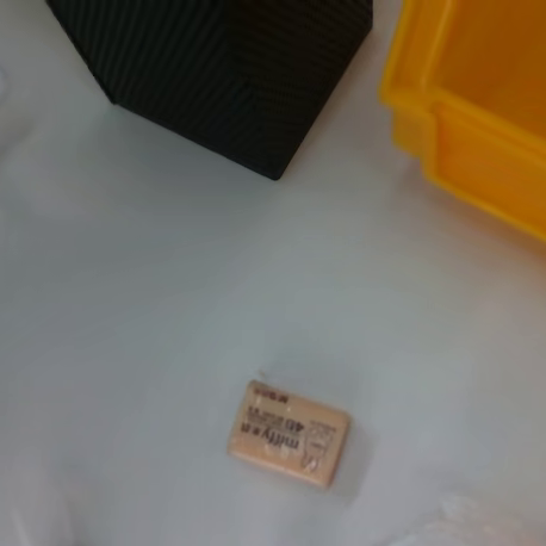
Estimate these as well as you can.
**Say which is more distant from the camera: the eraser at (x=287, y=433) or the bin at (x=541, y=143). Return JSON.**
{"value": "eraser"}

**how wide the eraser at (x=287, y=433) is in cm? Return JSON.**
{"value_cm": 2.2}

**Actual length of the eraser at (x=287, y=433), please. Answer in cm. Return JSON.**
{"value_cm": 3.3}

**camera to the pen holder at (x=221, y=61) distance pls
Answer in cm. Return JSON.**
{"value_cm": 19.7}

